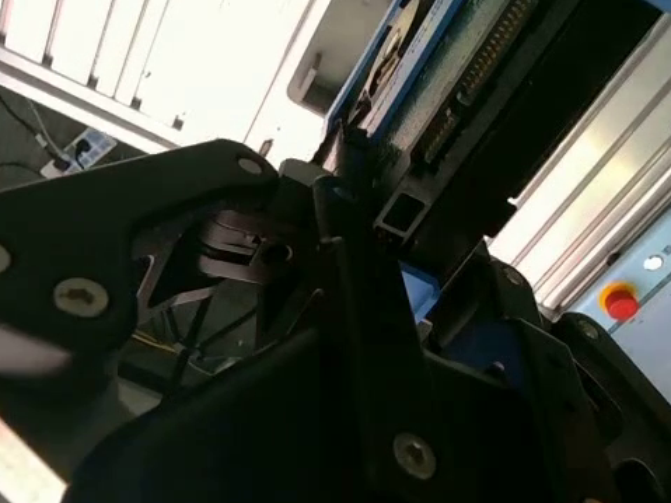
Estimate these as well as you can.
Prompt: How far is the spot at pixel (258, 238) from me, looking through this camera (cm)?
Response: Roughly 11 cm.

Prompt: How far is the spot at pixel (541, 122) from me, looking through this camera (cm)?
Response: Roughly 10 cm.

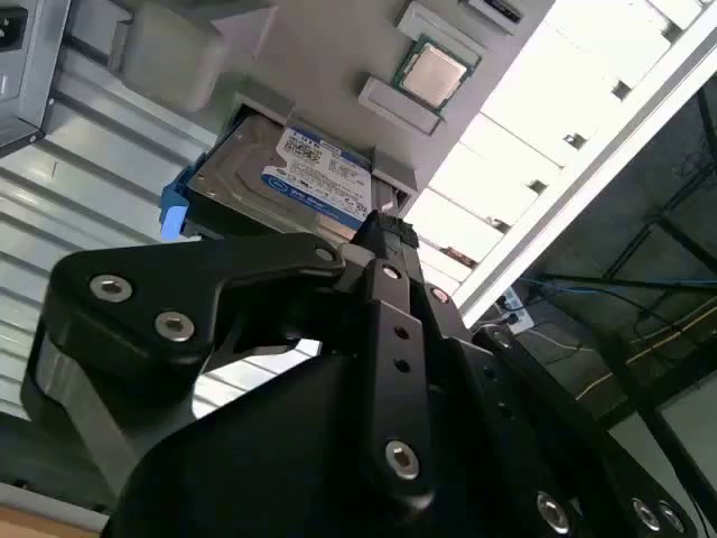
Prompt: How far is the spot at pixel (72, 219) from me, looking through this camera (cm)?
Response: Roughly 35 cm.

Prompt: How far is the spot at pixel (643, 351) from me, looking through this camera (cm)?
Response: Roughly 147 cm.

